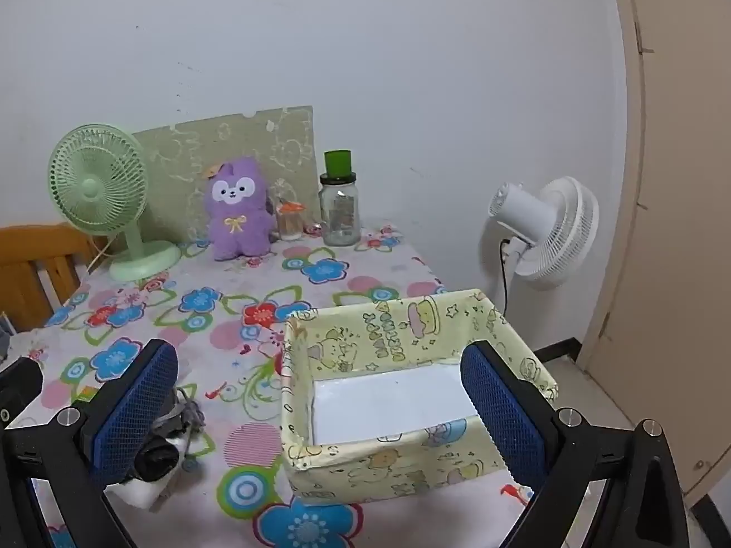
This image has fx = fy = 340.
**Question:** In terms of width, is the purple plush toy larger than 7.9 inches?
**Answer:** No.

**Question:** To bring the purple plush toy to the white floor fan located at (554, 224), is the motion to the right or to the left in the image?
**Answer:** right

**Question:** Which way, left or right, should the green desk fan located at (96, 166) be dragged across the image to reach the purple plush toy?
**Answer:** right

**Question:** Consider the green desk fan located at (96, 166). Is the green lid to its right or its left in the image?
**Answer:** right

